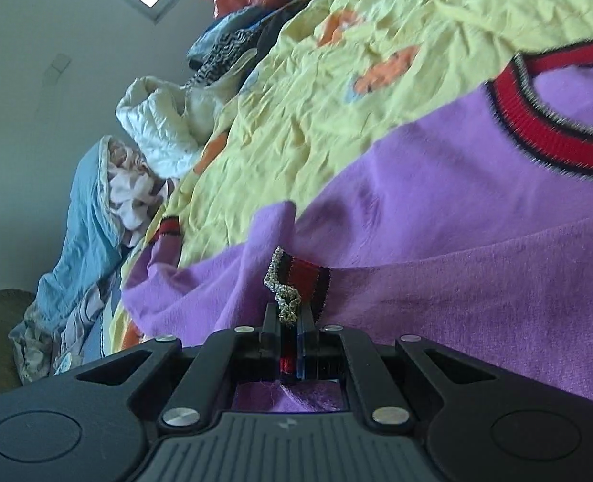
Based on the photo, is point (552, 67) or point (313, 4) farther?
point (313, 4)

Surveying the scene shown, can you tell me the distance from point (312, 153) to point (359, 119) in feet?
0.187

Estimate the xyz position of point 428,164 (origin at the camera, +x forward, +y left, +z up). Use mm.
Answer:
(209, -82, 47)

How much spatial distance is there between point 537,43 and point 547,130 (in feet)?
0.310

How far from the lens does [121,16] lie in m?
1.587

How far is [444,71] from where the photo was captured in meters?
0.245

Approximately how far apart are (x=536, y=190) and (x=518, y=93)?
70 millimetres

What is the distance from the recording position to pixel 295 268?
16.3 centimetres

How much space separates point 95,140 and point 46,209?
487mm

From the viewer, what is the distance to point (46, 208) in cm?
165.4

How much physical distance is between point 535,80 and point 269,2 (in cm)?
122.0

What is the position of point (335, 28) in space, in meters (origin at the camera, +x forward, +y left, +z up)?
(0.433, -0.056, 0.293)

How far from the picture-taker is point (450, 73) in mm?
237

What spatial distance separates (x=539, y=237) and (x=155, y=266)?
355 mm

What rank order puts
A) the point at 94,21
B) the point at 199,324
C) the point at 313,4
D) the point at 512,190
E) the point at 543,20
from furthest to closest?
the point at 94,21
the point at 313,4
the point at 199,324
the point at 543,20
the point at 512,190

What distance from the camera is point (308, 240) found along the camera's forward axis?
261mm

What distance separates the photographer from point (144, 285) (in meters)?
0.368

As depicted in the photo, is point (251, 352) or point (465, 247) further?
point (465, 247)

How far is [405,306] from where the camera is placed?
151mm

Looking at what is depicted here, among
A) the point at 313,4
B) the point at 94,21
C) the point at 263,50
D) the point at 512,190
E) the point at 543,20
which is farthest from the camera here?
the point at 94,21

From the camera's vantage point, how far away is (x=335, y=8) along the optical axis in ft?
1.585

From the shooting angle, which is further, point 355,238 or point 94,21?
point 94,21

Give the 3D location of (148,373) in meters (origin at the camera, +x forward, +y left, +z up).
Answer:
(0.070, 0.032, -0.029)
